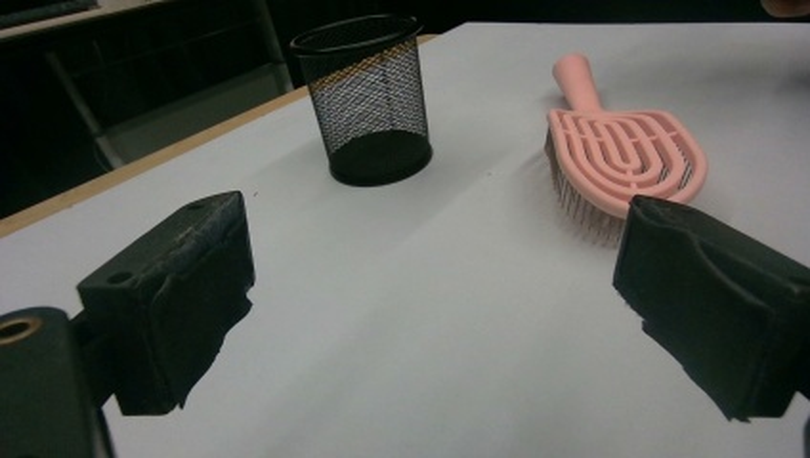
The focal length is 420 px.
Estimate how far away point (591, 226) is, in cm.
23.6
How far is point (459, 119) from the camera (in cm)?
37.9
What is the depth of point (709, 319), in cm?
7.0
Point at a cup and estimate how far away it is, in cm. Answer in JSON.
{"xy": [369, 98], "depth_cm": 26.9}
